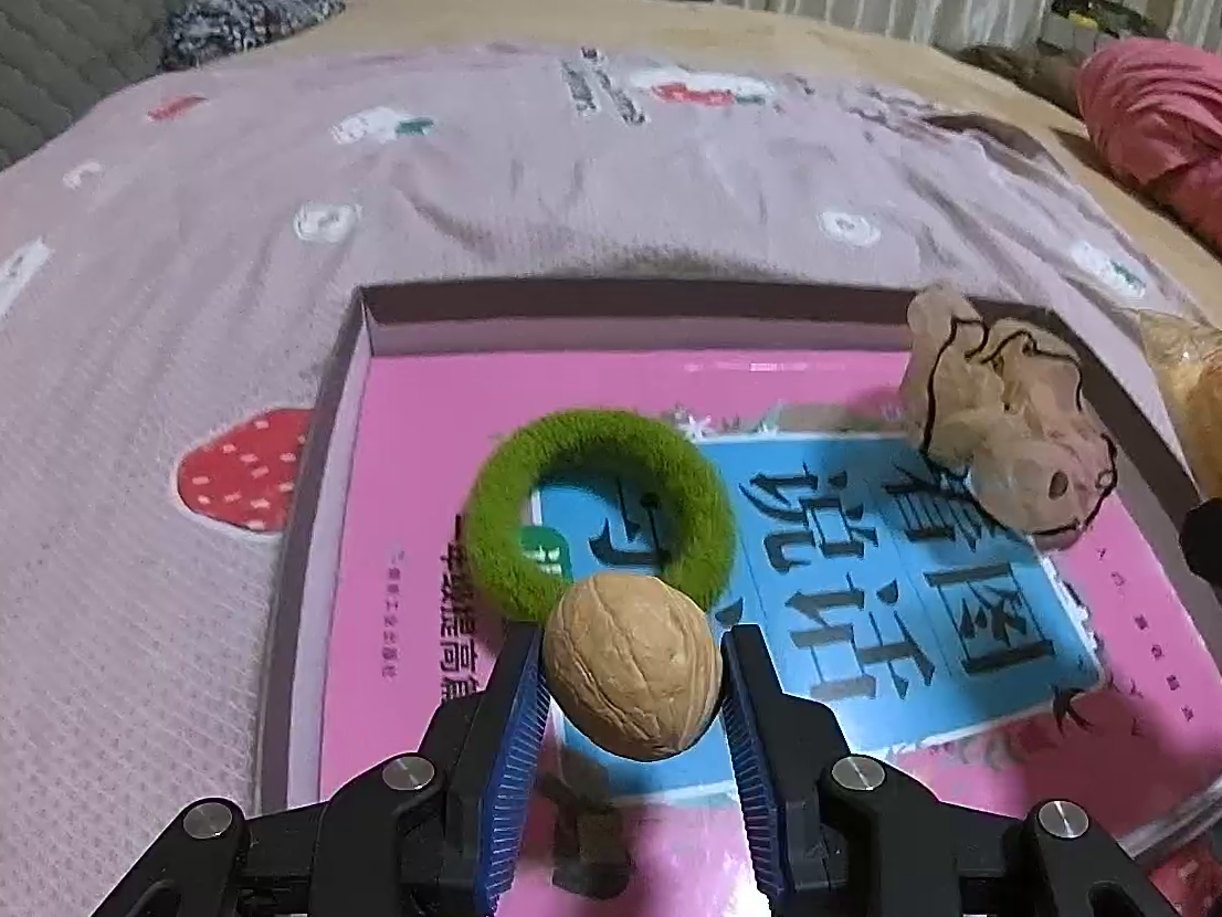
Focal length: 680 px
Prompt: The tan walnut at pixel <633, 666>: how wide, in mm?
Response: ~31 millimeters

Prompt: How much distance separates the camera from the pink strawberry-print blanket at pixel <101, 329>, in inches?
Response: ~8.9 inches

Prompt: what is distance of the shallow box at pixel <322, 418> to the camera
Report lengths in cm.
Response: ~18.2 centimeters

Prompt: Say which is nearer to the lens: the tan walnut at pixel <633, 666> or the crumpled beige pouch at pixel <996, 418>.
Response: the tan walnut

